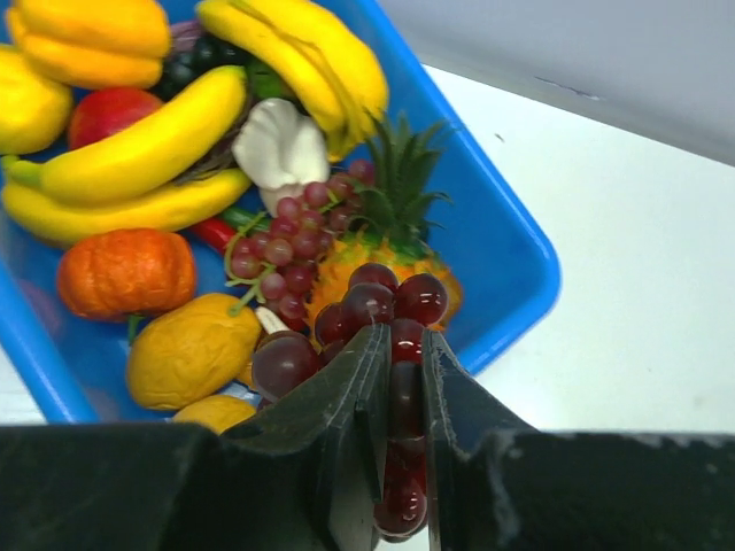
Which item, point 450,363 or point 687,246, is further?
point 687,246

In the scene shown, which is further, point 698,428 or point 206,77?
point 698,428

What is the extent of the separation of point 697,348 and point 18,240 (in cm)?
64.2

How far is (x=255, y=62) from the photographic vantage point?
1.268 ft

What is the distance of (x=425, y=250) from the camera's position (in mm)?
339

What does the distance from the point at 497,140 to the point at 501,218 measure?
21.4 cm

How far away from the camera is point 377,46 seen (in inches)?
14.88

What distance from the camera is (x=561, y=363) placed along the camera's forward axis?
1.548 feet

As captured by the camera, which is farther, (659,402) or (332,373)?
(659,402)

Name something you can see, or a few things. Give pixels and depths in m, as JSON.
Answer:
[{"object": "bin", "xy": [513, 248], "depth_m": 0.367}, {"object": "pineapple", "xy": [393, 224], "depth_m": 0.336}]

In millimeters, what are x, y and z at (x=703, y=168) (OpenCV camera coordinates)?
(472, -151, 650)

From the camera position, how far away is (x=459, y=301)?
0.411 metres

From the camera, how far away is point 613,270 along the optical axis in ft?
1.755

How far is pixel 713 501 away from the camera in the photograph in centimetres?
2.9

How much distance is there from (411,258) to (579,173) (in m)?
0.346

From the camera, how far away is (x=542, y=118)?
579mm

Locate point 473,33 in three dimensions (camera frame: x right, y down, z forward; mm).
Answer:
(124, -281, 569)

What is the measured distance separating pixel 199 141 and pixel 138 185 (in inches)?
1.86
